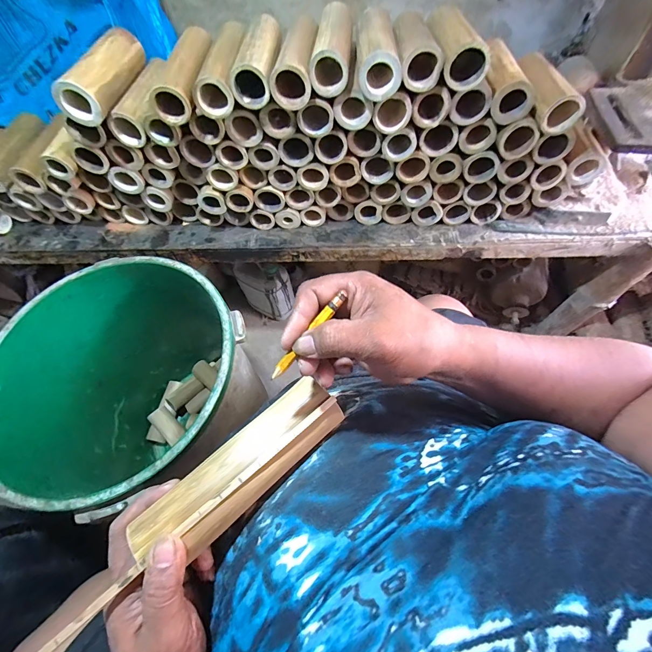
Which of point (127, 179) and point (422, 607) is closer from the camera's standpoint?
point (422, 607)

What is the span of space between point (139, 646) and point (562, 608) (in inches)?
9.73

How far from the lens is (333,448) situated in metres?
0.288

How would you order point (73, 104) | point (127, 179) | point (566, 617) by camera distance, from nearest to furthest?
point (566, 617), point (73, 104), point (127, 179)

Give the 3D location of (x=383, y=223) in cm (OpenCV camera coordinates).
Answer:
(12.1, -21.4, 70.3)

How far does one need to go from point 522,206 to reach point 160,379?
41.94 inches

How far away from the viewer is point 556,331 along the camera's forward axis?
93.8 cm

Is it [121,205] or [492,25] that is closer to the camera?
[121,205]

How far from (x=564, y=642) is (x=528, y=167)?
0.616 metres

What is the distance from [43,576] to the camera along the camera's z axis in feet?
2.131

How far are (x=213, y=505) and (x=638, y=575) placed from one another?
0.245 meters

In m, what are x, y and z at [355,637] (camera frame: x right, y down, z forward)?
(0.017, 0.179, 0.193)

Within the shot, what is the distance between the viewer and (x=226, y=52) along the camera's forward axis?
468mm

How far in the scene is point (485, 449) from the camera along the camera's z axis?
25.6 centimetres

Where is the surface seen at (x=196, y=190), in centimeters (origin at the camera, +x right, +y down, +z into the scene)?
(-24.9, -26.1, 64.5)

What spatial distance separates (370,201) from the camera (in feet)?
2.160

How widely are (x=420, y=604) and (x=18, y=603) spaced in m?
0.789

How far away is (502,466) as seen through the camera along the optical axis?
232 millimetres

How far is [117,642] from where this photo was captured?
21.8 cm

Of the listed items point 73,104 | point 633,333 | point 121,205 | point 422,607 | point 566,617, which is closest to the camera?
point 566,617

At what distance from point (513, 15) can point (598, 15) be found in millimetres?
204

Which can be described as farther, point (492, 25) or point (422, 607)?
point (492, 25)

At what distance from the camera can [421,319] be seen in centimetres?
23.2
